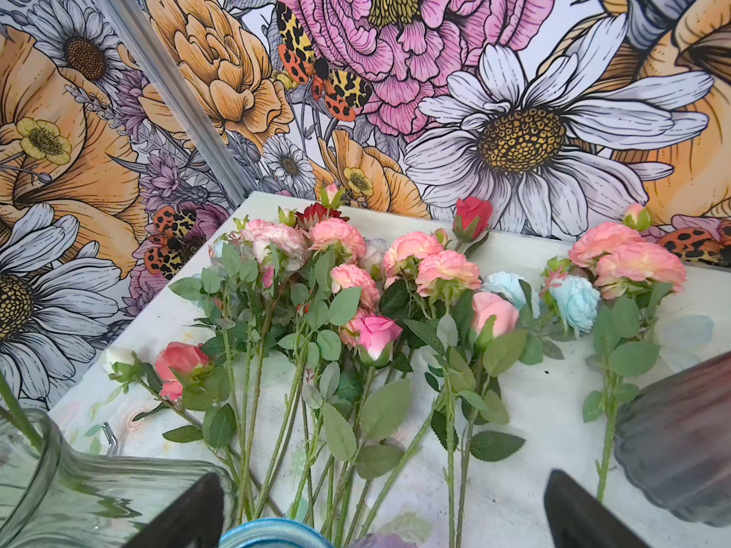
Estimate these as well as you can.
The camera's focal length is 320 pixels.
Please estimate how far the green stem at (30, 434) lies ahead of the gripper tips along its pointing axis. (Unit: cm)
Looks like 8.8 cm.
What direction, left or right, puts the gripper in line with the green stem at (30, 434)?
Left, judging by the image.
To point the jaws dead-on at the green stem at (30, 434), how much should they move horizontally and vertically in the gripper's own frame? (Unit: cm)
It's 23.3 cm to the left and 8.0 cm down.
